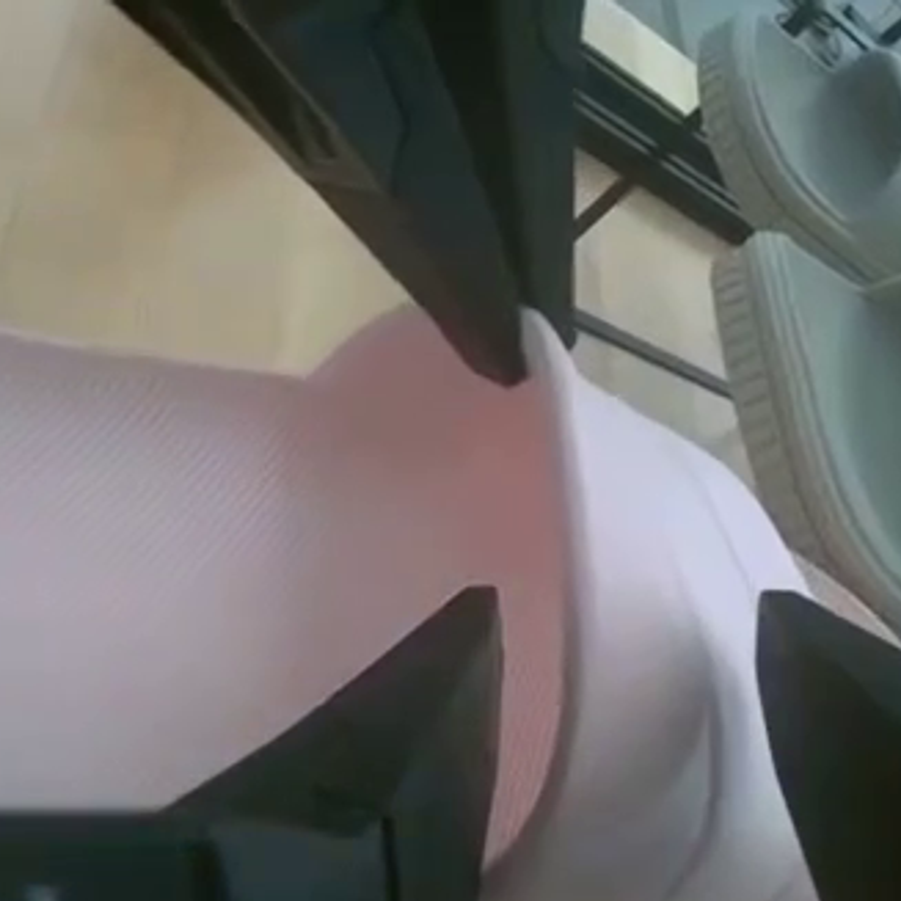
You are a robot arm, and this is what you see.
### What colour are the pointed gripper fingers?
Black

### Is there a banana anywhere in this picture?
No, there isn't.

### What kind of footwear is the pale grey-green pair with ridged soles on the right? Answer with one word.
Slides

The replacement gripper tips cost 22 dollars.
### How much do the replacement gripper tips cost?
22 dollars

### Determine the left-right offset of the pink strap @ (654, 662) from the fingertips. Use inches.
right 0.2

